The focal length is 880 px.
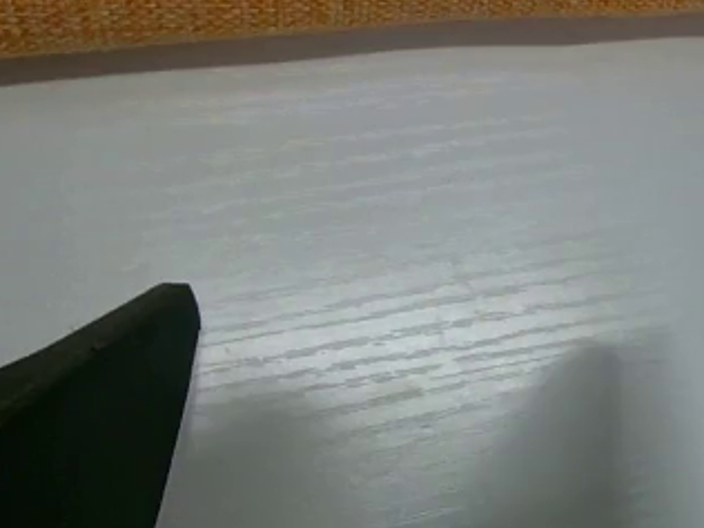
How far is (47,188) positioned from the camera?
0.544 feet

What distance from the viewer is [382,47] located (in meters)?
0.178

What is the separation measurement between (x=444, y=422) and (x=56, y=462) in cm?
7.8

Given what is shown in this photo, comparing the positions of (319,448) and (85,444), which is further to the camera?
(319,448)

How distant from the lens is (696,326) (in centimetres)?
17.4

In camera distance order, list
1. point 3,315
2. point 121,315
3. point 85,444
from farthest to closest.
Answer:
point 3,315
point 121,315
point 85,444

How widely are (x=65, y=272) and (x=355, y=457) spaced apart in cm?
6.1

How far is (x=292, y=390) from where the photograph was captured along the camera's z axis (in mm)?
164

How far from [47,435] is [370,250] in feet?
0.259

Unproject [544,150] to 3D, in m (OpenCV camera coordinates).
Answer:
(0.040, -0.024, 0.178)

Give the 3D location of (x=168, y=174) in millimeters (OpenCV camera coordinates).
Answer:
(-34, -17, 169)

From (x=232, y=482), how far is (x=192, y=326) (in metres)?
0.028

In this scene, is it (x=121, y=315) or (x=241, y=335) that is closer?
(x=121, y=315)

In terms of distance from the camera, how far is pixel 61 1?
154 mm

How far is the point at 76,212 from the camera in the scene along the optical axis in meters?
0.166

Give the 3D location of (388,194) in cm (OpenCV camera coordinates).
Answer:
(0.7, -1.4, 17.3)

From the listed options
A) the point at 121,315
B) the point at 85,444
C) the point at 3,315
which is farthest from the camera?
the point at 3,315

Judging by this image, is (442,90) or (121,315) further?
(442,90)

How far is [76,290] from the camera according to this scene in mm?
163

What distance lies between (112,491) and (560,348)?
0.087 metres

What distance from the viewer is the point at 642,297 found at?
17.4 centimetres

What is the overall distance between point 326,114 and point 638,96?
6.8 centimetres

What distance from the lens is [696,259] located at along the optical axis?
6.96 inches
